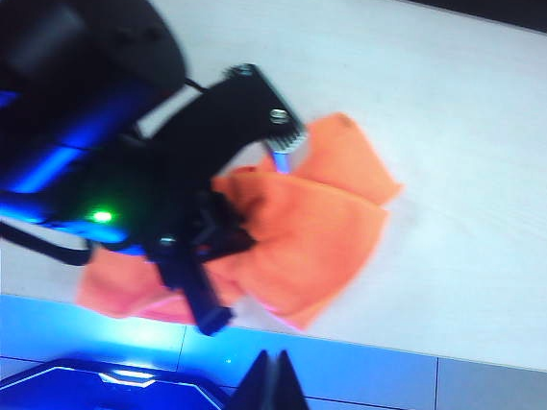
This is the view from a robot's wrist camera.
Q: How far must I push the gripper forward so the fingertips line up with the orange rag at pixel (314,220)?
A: 20.1 centimeters
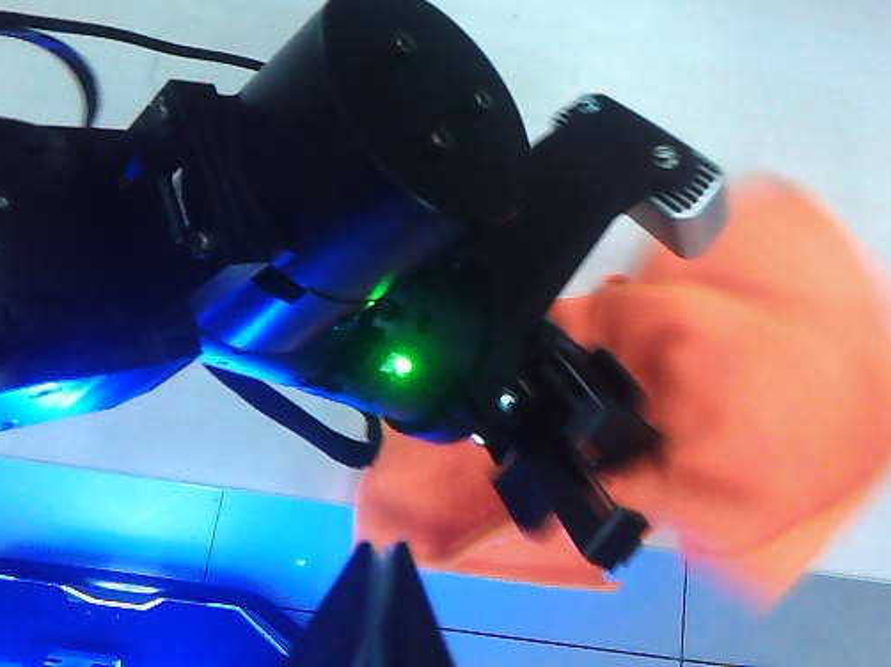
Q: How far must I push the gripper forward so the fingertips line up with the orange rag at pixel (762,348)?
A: 19.7 centimeters
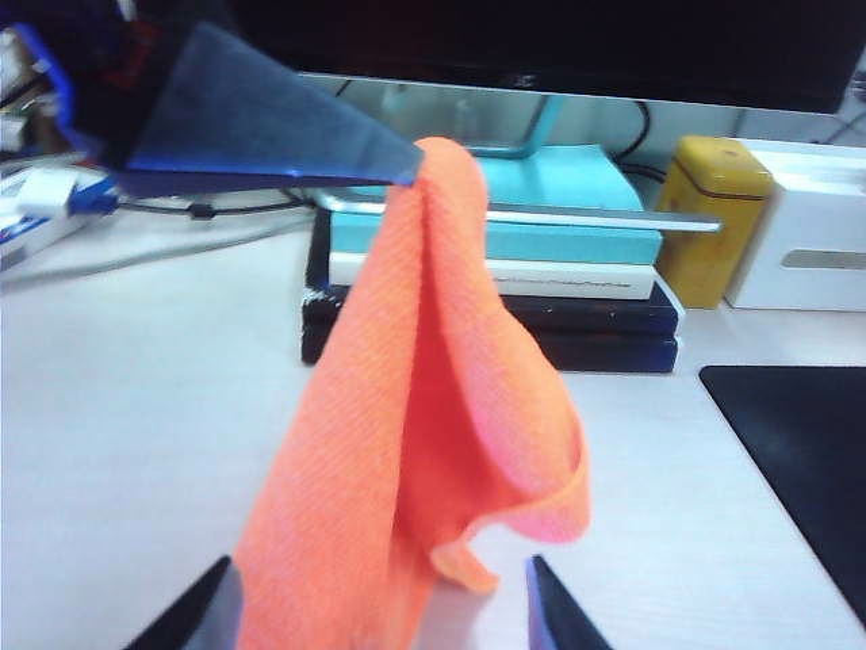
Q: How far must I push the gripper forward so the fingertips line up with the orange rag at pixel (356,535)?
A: 4.3 centimeters
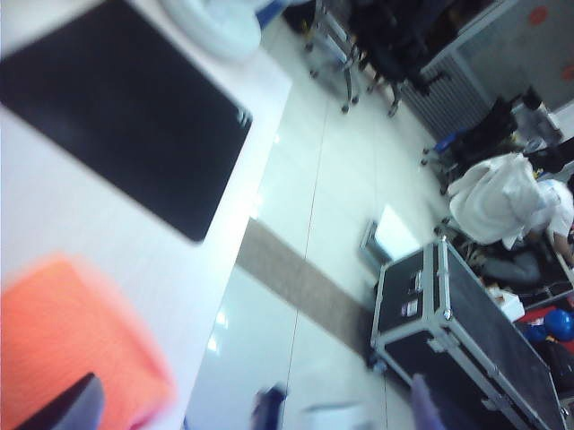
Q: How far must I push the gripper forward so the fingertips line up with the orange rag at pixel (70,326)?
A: 18.6 centimeters
